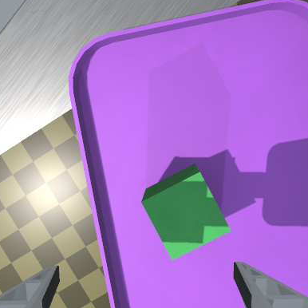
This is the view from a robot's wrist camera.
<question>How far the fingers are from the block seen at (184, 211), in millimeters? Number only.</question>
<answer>51</answer>
